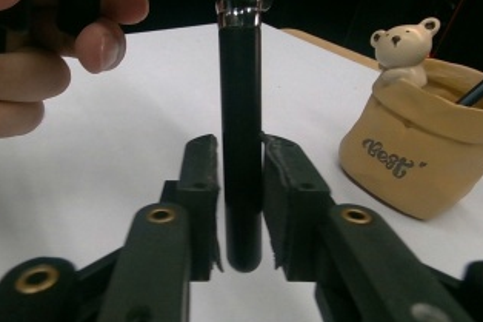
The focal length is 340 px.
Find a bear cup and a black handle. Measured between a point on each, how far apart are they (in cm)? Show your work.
Bear cup: pixel (426, 157), depth ≈ 18.4 cm
Black handle: pixel (240, 127), depth ≈ 8.6 cm
Difference in the image plane ≈ 11.2 cm
Depth difference = 18.4 - 8.6 = 9.8 cm
Straight-line distance = sqrt(difference in the image plane^2 + depth difference^2) = sqrt(11.2^2 + 9.8^2) = 14.9 cm
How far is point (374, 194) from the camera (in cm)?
21.8
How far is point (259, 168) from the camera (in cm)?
9.0
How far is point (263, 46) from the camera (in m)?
0.453
